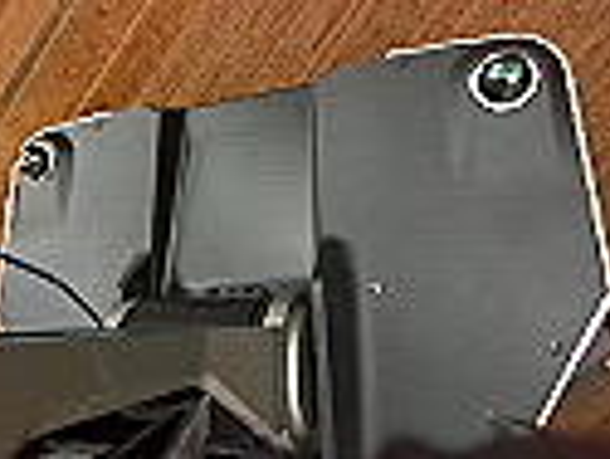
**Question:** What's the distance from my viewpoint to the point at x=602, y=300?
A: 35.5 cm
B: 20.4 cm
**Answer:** A

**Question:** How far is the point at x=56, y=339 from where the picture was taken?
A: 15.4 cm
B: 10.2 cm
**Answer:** A

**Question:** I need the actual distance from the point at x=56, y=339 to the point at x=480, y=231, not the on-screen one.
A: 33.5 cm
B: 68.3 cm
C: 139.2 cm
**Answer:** A

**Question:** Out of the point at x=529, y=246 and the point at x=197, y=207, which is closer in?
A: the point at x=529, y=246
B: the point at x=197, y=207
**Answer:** A

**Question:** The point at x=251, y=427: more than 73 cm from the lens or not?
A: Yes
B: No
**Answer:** B

